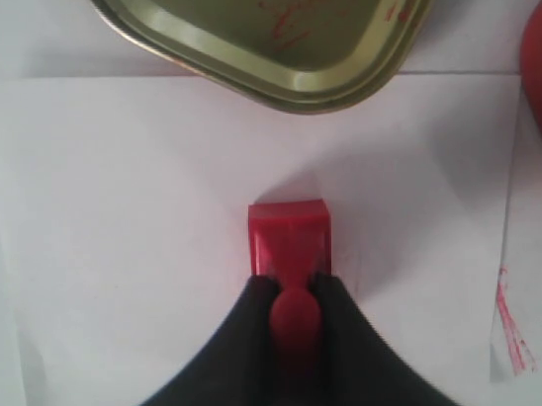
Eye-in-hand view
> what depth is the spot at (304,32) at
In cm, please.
Roughly 12 cm.
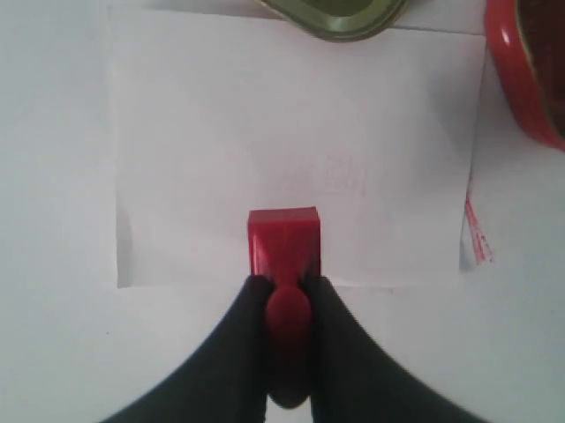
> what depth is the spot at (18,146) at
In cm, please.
Roughly 16 cm.
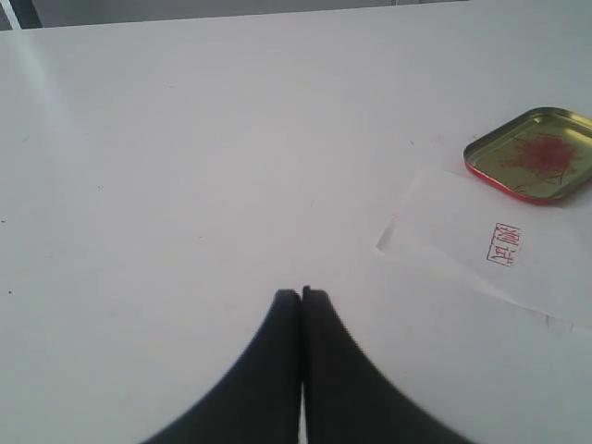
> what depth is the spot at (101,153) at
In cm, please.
Roughly 42 cm.
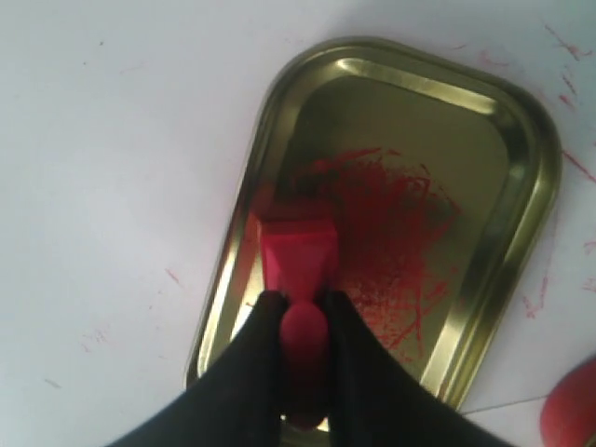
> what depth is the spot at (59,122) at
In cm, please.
Roughly 14 cm.
